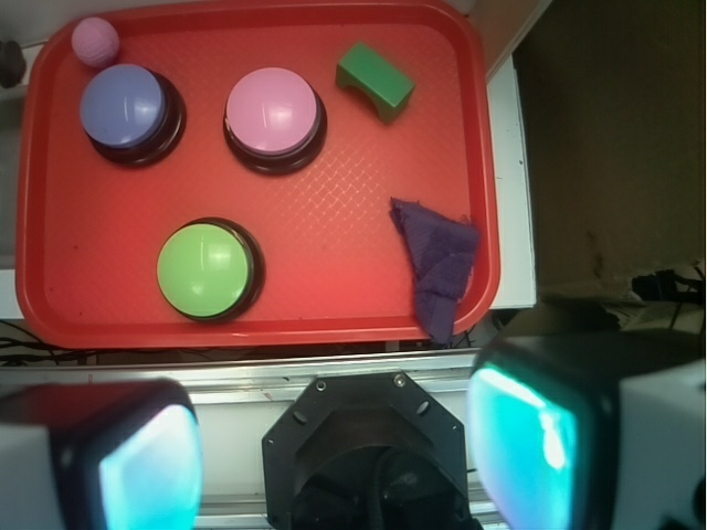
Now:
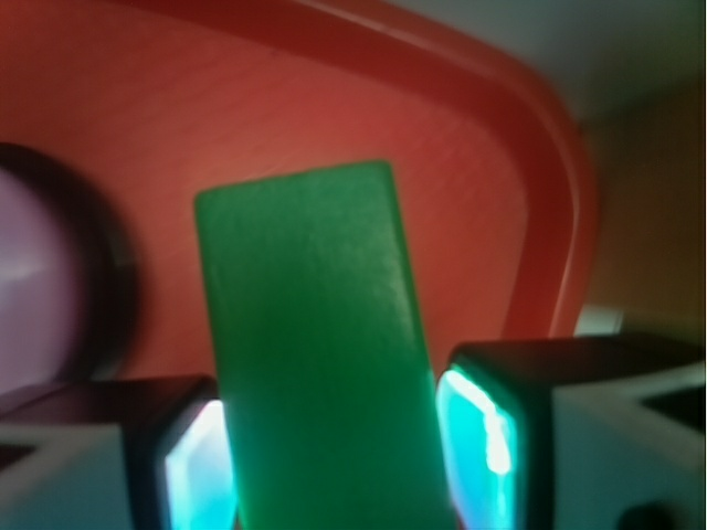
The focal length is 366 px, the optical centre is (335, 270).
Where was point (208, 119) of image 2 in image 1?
[327, 65]
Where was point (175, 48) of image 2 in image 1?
[306, 45]
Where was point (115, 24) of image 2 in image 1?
[282, 43]
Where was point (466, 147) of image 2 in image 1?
[425, 47]
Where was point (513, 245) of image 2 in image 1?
[457, 78]
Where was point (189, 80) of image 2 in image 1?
[315, 54]
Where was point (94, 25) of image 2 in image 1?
[274, 45]
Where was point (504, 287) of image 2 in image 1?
[459, 94]
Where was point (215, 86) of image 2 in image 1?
[325, 54]
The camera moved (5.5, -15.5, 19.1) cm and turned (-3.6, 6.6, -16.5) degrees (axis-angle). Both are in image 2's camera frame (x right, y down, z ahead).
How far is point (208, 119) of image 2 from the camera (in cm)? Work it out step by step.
Match in image 1: (327, 65)
Lens distortion: small
Without the rotation = (327, 65) rotated by (3.6, -6.6, 16.5) degrees = (348, 34)
Parallax in x = 348 - 208 = 140 px
Pixels from centre = 348 - 335 = 13 px
Depth = (focal length * move right - pixels from centre * move ahead) / parallax = (366 * 5.5 - 13 * 19.1) / 140 = (2013 - 248.3) / 140 = 1764.7 / 140 = 12.6 cm
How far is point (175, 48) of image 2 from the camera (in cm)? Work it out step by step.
Match in image 1: (306, 45)
Lens distortion: too large to triangulate
Estimated depth ~ 12.0 cm
